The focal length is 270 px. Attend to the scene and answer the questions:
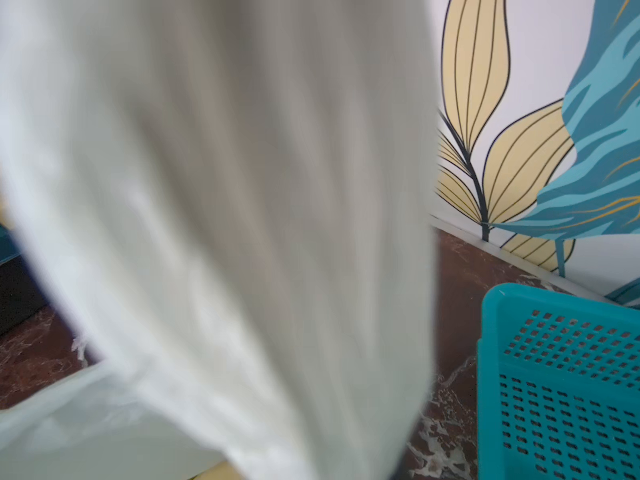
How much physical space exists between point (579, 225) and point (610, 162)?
0.09 metres

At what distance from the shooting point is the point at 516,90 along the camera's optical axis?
29.5 centimetres

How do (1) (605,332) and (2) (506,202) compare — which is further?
(2) (506,202)

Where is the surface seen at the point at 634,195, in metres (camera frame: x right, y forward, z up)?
(0.350, 0.279, 0.046)

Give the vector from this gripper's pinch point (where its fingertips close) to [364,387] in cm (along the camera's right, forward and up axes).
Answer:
(0.7, -1.9, 1.1)

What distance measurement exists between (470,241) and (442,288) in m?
0.11

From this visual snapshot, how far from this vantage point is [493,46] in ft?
0.94

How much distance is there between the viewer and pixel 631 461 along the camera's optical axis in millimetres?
247

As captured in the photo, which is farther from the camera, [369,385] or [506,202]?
[506,202]

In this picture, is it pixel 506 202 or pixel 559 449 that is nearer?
pixel 559 449

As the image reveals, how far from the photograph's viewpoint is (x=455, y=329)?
34.3 cm

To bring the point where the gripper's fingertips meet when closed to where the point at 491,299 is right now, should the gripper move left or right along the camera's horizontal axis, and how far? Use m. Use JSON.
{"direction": "right", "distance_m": 0.160}

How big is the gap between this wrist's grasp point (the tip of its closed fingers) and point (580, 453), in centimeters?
33.3

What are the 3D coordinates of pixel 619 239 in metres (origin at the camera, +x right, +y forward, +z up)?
(0.371, 0.313, 0.000)

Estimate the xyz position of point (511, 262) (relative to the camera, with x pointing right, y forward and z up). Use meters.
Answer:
(0.300, 0.406, -0.033)

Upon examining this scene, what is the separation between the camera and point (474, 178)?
38.9cm

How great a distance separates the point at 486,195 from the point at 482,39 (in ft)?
0.63

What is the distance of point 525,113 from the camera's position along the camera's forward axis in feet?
0.99

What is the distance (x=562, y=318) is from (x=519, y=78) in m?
0.24

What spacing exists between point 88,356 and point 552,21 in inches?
25.49

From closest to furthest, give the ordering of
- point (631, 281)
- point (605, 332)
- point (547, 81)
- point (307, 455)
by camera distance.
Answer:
point (307, 455) → point (605, 332) → point (547, 81) → point (631, 281)

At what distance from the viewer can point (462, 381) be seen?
308 millimetres

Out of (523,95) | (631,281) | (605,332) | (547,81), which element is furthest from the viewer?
(631,281)

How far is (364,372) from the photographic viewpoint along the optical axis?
7.8 centimetres

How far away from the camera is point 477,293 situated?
36.7cm

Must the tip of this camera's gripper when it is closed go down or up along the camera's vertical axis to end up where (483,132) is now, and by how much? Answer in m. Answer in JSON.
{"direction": "up", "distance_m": 0.182}

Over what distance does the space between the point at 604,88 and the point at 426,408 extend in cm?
35.6
